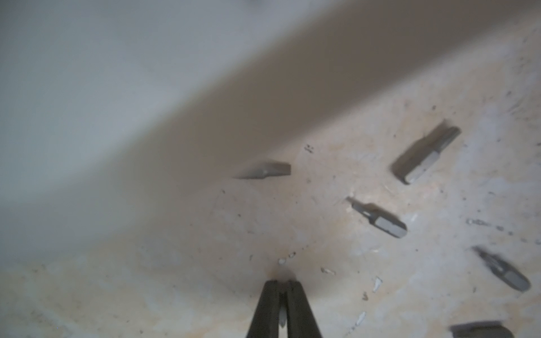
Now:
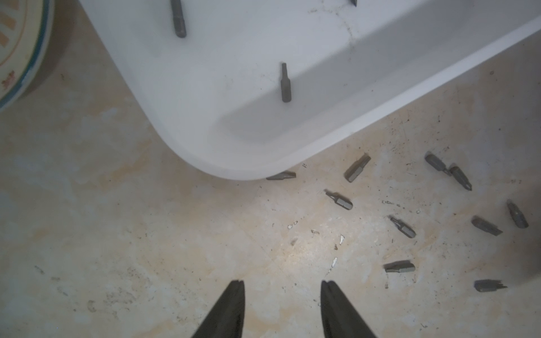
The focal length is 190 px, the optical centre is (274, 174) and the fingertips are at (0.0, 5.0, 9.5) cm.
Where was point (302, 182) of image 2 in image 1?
[304, 182]
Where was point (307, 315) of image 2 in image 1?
out of view
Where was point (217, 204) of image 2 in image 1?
[145, 221]
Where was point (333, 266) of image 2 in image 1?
[358, 324]
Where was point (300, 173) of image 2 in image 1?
[300, 164]
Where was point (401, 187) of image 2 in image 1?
[513, 193]
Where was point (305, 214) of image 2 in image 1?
[311, 241]
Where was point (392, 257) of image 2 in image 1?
[469, 316]
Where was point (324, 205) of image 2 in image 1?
[347, 227]
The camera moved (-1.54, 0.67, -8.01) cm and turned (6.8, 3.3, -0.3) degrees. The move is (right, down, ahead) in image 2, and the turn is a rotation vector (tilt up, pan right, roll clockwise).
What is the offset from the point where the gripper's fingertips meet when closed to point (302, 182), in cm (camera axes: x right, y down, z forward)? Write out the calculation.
Same point in image 1: (304, 182)
Lens distortion: small
With the camera's turn undone = (304, 182) rotated by (-6.8, -3.3, 0.3) degrees = (293, 205)
Parallax in y = 205 − 182 = 23 px
Pixels from centre = 205 − 174 = 31 px
Depth = (focal length × move down − pixels from centre × move ahead) ÷ parallax = (190 × 0.67 − 31 × (-8.01)) ÷ 23 = (127.3 − (-248.31)) ÷ 23 = 375.61 ÷ 23 = 16.3 cm
Right of the camera = (x − centre x) × depth ÷ focal length = (302 − 274) × 16.3 ÷ 190 = 2.4 cm
Down from the camera = (y − centre y) × depth ÷ focal length = (182 − 174) × 16.3 ÷ 190 = 0.7 cm
Offset = (right, down, depth) − fingertips = (2.4, 0.7, 16.3) − (0.0, 5.0, 9.5) = (2.4, -4.3, 6.8) cm
Would closing now pinch that exact spot? no
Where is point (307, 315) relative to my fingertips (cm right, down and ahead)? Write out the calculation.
Same point in image 1: out of view, so can't triangulate
Estimated depth ≈ 17.9 cm
Right of the camera ≈ 3.1 cm
Down from the camera ≈ 12.4 cm
Offset = (right, down, depth) − fingertips = (3.1, 12.4, 17.9) − (0.0, 5.0, 9.5) = (3.1, 7.4, 8.4) cm
Would closing now pinch that exact spot? no
